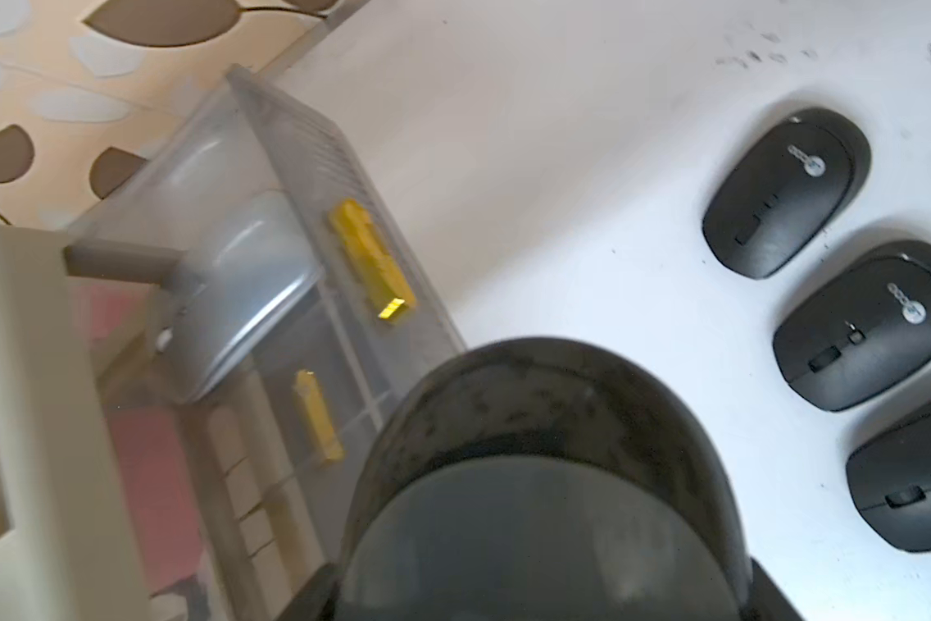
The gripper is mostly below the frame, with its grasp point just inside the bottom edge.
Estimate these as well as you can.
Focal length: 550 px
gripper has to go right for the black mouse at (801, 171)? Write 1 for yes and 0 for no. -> 1
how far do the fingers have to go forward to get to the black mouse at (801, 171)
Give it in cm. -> 23.1 cm
